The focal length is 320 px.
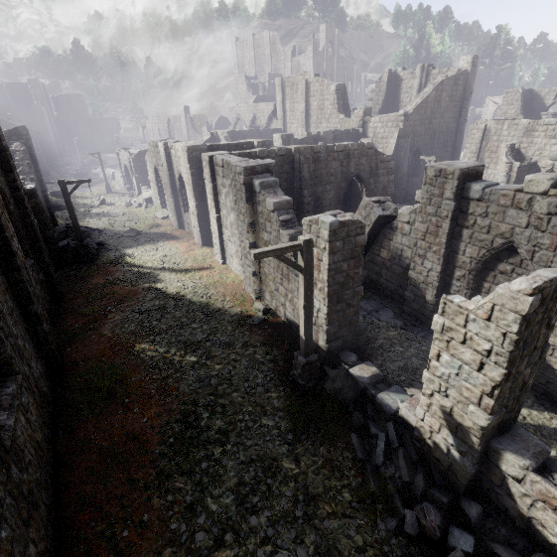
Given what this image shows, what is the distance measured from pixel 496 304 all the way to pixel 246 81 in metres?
65.9

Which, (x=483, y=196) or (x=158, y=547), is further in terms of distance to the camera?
(x=483, y=196)

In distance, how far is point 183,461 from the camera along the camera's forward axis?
776cm

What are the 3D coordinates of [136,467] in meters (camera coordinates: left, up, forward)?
(3.30, -4.38, 7.64)

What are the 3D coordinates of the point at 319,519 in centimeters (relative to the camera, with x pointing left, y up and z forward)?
(-83, -485, 658)

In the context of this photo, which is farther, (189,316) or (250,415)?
(189,316)

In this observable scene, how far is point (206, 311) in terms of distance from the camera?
13776 mm

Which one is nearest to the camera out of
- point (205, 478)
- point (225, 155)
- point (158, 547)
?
point (158, 547)

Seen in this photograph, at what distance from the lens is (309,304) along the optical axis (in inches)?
331

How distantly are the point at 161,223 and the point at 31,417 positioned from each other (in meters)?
21.4

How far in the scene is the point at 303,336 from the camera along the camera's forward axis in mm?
8860

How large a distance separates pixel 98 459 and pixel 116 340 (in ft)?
16.7

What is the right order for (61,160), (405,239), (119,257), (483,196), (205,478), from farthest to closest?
(61,160)
(119,257)
(405,239)
(483,196)
(205,478)

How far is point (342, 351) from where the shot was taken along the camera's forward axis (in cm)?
1031

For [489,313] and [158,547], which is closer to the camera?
[489,313]

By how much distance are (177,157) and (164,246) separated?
6149mm

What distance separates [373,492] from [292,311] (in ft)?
21.1

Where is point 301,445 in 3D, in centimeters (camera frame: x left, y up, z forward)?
(-58, -414, 807)

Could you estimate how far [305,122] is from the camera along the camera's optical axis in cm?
3834

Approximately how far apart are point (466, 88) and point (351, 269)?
3337cm

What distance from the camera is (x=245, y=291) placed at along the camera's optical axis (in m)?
15.4

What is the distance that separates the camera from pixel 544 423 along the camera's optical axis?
849cm

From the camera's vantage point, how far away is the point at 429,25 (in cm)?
6041
